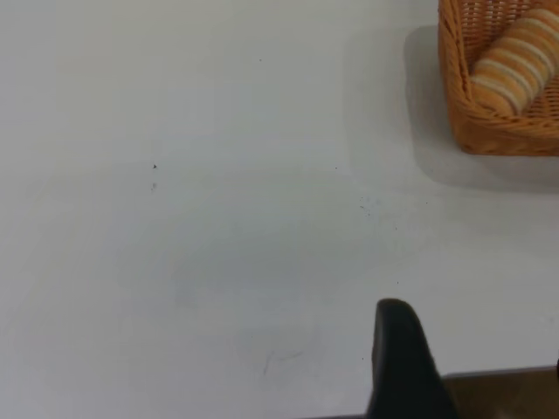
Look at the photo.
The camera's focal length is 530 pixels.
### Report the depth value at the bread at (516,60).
19.1 inches

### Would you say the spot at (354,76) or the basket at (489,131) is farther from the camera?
the spot at (354,76)

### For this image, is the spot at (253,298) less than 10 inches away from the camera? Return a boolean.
false

